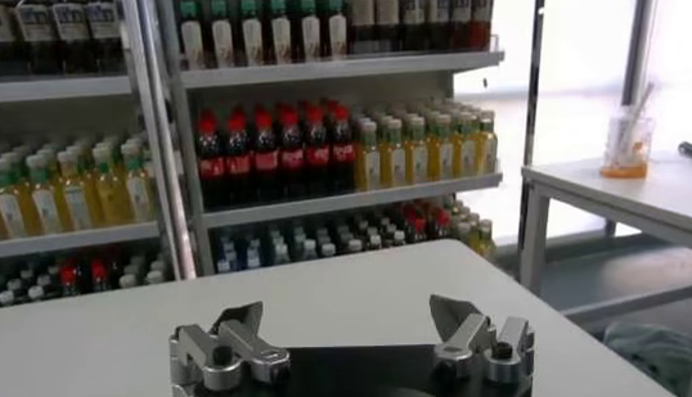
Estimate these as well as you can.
Depth of the surface at (39, 341) from the viewer? No need to be exact. Say it as you would aloud.
Forty-eight centimetres

distance camera the surface at (305, 271)
No need to be exact. Say it as you would aloud.
Sixty-two centimetres

hey which is further back, the surface at (654, 288) or the surface at (383, 114)
The surface at (654, 288)

how far apart the surface at (167, 335) and the surface at (654, 288)
No need to be exact. Say it as you would aloud.
Two hundred twenty-two centimetres

I'm trying to figure out if the surface at (158, 371) or the surface at (18, 1) is closer to the camera. Which?
The surface at (158, 371)

How far is the surface at (167, 335) from where the picture was taken? No need to be exact. Say it as you would aloud.
Forty-eight centimetres

